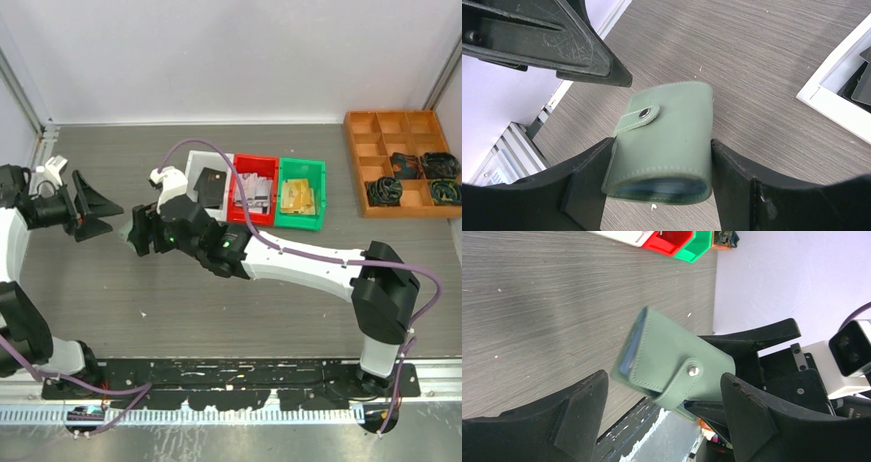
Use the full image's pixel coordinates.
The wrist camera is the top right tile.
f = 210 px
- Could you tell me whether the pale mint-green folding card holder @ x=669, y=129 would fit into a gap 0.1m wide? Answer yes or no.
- yes
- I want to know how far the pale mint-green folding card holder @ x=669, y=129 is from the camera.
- 0.122m
